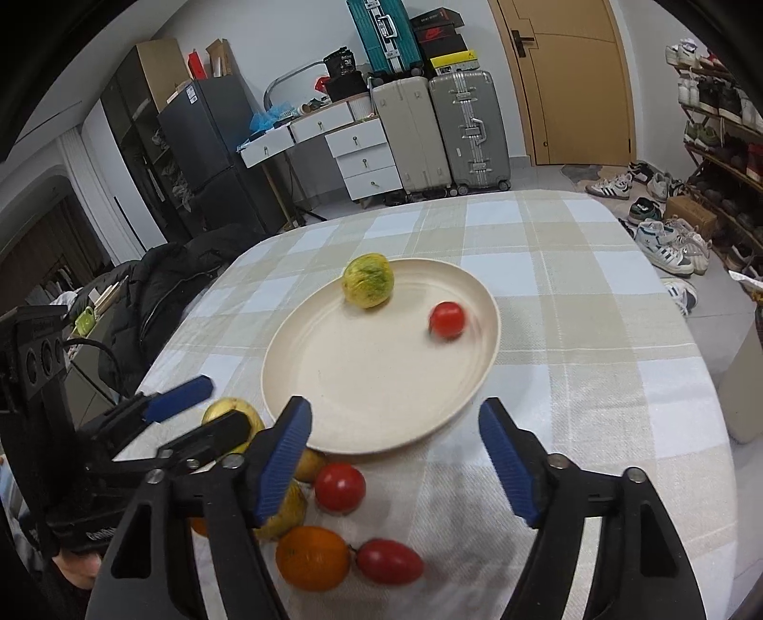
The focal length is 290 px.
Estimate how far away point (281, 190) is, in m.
1.981
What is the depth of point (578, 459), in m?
0.136
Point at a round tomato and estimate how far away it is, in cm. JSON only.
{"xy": [339, 487], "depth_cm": 14.4}
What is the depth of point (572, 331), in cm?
20.0
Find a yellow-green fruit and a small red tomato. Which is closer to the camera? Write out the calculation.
Yellow-green fruit: pixel (368, 281), depth ≈ 25.4 cm
Small red tomato: pixel (447, 319), depth ≈ 21.6 cm
Comparison: 21.6 < 25.4
Answer: small red tomato
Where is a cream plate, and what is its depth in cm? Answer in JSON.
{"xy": [372, 377], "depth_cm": 22.5}
